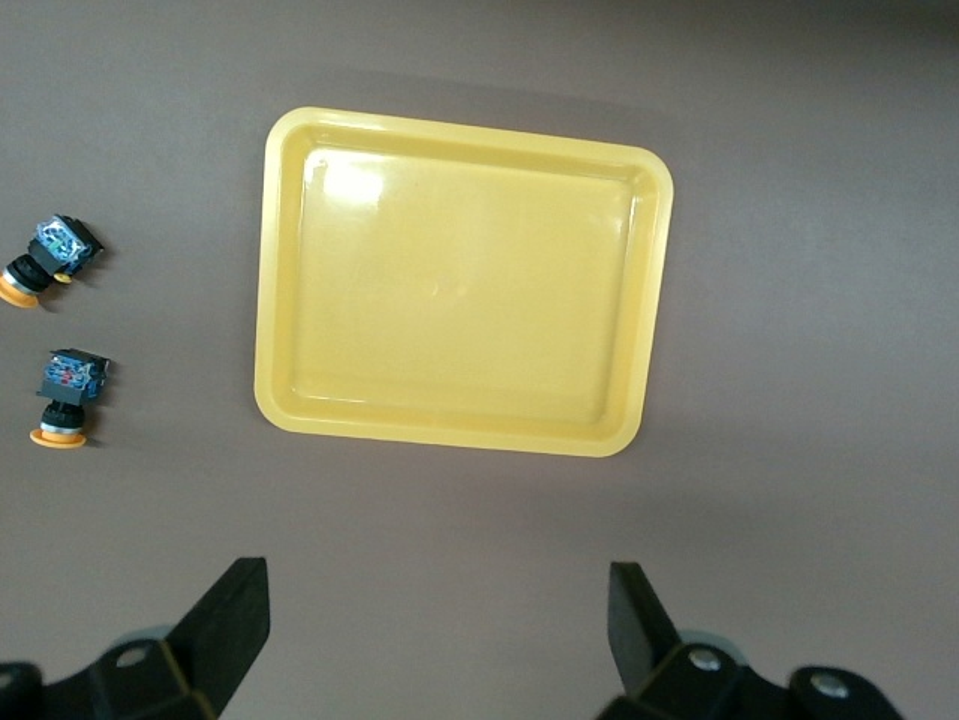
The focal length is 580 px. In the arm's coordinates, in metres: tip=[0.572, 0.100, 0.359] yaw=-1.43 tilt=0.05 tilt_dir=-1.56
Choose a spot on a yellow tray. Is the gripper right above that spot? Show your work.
Yellow tray: at (460, 276)
Where the gripper would land: (448, 380)
Gap right in the picture ≈ 0.012 m
Gap up in the picture ≈ 0.092 m
Picture right, in the arm's axes = (cos(yaw), sin(yaw)) = (cos(-1.43), sin(-1.43)) = (0.140, -0.990)
Picture up, in the arm's axes = (-sin(yaw), cos(yaw)) = (0.990, 0.140)
Move = gap right × picture right + gap up × picture up = 0.012 × (0.140, -0.990) + 0.092 × (0.990, 0.140) = (0.093, 0.001) m
Goal = tip + move = (0.572, 0.100) + (0.093, 0.001) = (0.665, 0.101) m
Length of the move = √(0.093² + 0.001²) = 0.093 m
Lined up (within 0.02 m)? 0.093 ≥ 0.02, so no
